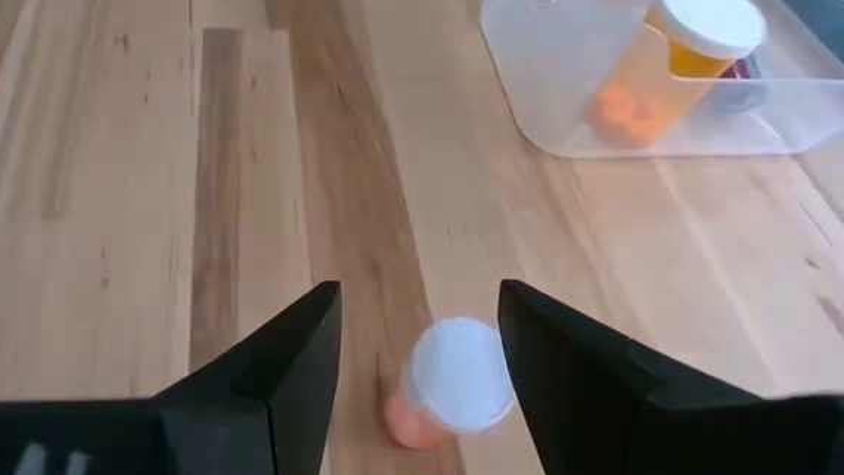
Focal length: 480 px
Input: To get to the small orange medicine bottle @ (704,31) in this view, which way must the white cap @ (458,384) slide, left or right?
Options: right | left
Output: right
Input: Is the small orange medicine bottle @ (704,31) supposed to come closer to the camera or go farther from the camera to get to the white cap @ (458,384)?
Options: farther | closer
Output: closer
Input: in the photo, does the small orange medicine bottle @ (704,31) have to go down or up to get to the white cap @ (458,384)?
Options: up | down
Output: down
